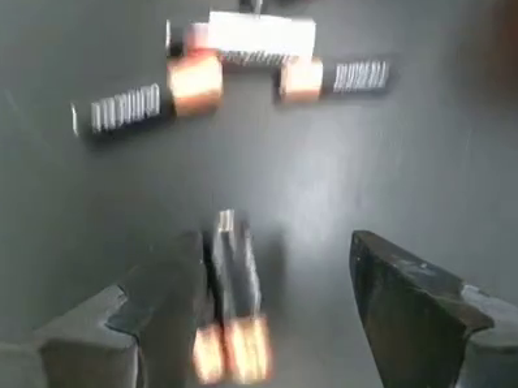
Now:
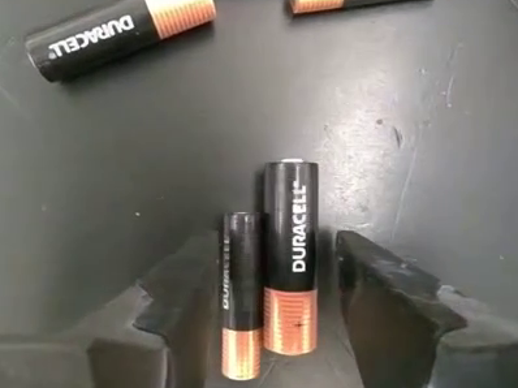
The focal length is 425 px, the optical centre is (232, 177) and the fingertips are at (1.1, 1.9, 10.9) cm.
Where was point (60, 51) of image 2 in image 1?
[99, 123]
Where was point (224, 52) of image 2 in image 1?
[224, 127]
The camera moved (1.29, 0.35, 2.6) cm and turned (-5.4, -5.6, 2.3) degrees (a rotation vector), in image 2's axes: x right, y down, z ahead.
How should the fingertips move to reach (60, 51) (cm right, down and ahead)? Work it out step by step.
Match in image 1: (99, 123)
Lens distortion: small
Without the rotation = (99, 123) rotated by (5.4, 5.6, -2.3) degrees = (139, 88)
Shift in x = 139 − 60 = 79 px
Pixels from centre = 139 − 232 = -93 px
Depth = (focal length × move right − pixels from centre × move ahead) / shift = (425 × 1.29 − (-93) × 2.6) / 79 = (548.25 − (-241.8)) / 79 = 790.05 / 79 = 10.0 cm
Right of the camera = (x − centre x) × depth / focal length = (60 − 232) × 10.0 / 425 = -4.0 cm
Down from the camera = (y − centre y) × depth / focal length = (51 − 177) × 10.0 / 425 = -3.0 cm
From the fingertips = (right, down, depth) − fingertips = (-4.0, -3.0, 10.0) − (1.1, 1.9, 10.9) = (-5.1, -4.9, -0.9) cm
Between the fingers? no
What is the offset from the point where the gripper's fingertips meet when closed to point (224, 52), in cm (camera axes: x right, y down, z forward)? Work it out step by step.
Match in image 1: (224, 127)
Lens distortion: small
Without the rotation = (224, 127) rotated by (5.4, 5.6, -2.3) degrees = (263, 85)
Shift in x = 263 − 224 = 39 px
Pixels from centre = 263 − 232 = 31 px
Depth = (focal length × move right − pixels from centre × move ahead) / shift = (425 × 1.29 − 31 × 2.6) / 39 = (548.25 − 80.6) / 39 = 467.65 / 39 = 12.0 cm
Right of the camera = (x − centre x) × depth / focal length = (224 − 232) × 12.0 / 425 = -0.2 cm
Down from the camera = (y − centre y) × depth / focal length = (52 − 177) × 12.0 / 425 = -3.5 cm
From the fingertips = (right, down, depth) − fingertips = (-0.2, -3.5, 12.0) − (1.1, 1.9, 10.9) = (-1.3, -5.4, 1.1) cm
Between the fingers? no
